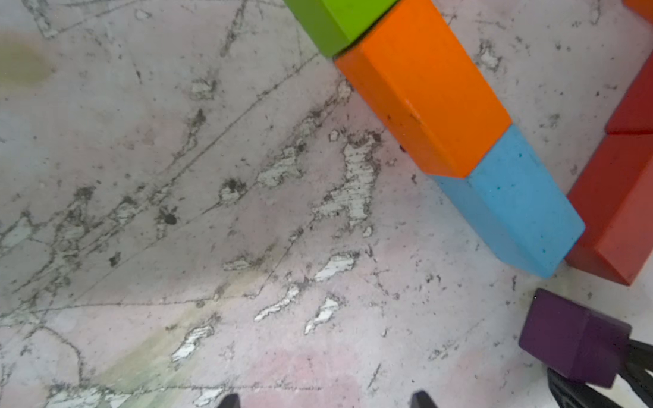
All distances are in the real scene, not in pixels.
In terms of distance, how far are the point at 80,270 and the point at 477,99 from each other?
0.152 metres

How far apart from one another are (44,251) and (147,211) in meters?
0.035

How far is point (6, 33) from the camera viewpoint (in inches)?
4.95

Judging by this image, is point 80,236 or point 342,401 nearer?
point 80,236

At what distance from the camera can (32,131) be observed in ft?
0.431

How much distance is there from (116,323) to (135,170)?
5.3cm

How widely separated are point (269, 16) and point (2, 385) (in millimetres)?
153

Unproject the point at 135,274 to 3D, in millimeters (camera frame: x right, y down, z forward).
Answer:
(-70, 24, 146)

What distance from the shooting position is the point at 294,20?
0.150 meters

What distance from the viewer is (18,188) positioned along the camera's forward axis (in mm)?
132

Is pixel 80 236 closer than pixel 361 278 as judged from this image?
Yes

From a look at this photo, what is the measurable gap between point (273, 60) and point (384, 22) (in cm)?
4.4

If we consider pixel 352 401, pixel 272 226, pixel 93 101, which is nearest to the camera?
pixel 93 101

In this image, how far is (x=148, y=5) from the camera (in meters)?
0.136

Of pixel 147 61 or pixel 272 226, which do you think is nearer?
pixel 147 61

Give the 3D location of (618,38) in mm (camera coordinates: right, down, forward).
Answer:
(144, -77, 196)

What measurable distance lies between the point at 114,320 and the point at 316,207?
0.084 metres

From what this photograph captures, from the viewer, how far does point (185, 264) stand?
15.1cm

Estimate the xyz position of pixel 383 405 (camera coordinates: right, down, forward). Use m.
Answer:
(0.026, 0.085, 0.184)

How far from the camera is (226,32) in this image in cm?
14.4

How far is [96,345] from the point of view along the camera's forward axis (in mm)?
146

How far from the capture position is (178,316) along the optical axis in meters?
0.153

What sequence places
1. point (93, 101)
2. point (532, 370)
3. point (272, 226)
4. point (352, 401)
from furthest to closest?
point (532, 370), point (352, 401), point (272, 226), point (93, 101)
